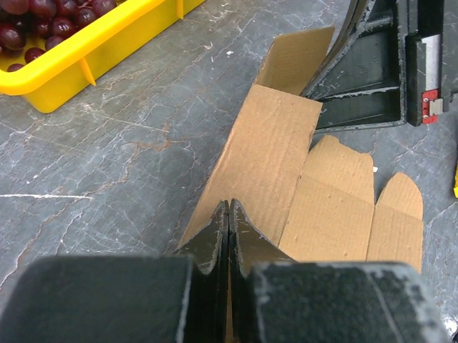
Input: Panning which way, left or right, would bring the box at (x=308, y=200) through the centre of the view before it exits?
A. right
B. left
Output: A
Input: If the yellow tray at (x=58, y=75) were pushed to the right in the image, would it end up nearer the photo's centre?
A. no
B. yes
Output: B
